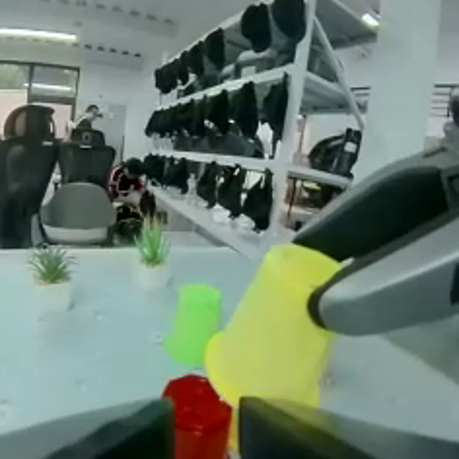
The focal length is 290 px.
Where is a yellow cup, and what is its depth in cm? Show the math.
Location: (269, 353)
Edge pixels: (230, 319), (332, 343)
Apparent span = √((332 − 230)² + (343 − 319)²) = 105 px
True span ≈ 5.1 cm
Depth = focal length × true span / apparent span = 290 × 5.1 / 105 = 14.1 cm
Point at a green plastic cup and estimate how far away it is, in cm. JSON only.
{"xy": [195, 323], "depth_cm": 31.6}
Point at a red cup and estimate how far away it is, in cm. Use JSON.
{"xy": [199, 415], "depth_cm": 16.5}
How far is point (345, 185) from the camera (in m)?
1.445
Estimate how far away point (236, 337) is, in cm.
14.4
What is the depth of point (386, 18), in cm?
106.8
